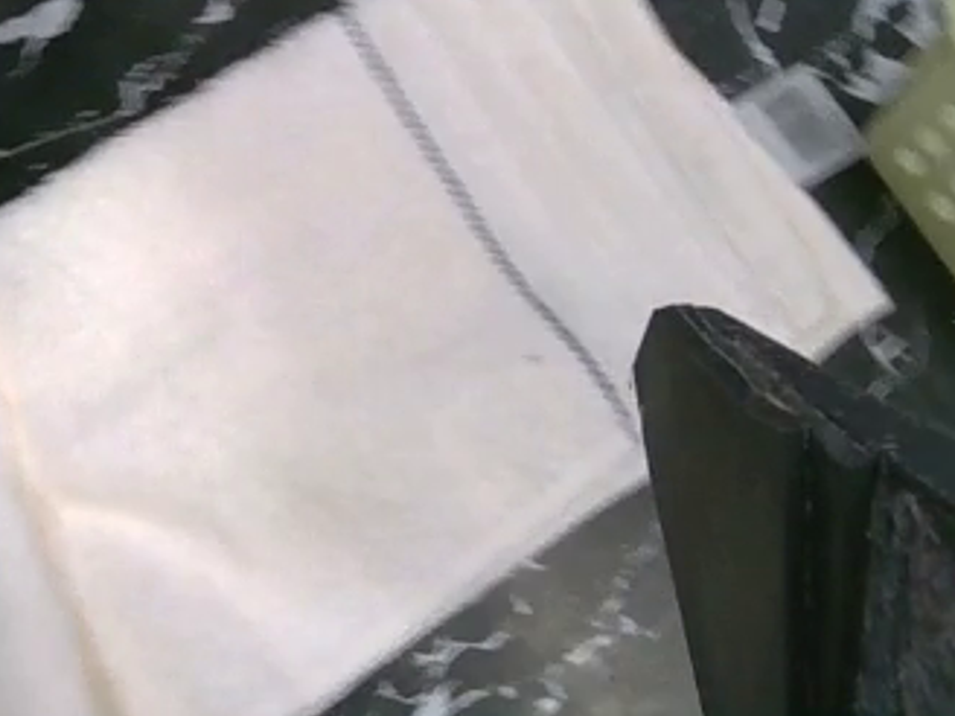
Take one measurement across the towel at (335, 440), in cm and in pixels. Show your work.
Real size ≈ 15.2 cm
Endpoints: (116, 141), (456, 606)
Size in pixels = √((456 - 116)² + (606 - 141)²) = 576 px
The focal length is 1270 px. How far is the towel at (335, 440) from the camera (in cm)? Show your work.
Distance = focal length · real size / size in pixels = 1270 · 15.2 / 576 = 33.5 cm
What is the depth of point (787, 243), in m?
0.33
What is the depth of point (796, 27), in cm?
37.1
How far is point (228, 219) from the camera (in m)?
0.34
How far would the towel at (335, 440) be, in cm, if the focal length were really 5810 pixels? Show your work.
Distance = focal length · real size / size in pixels = 5810 · 15.2 / 576 = 153.3 cm
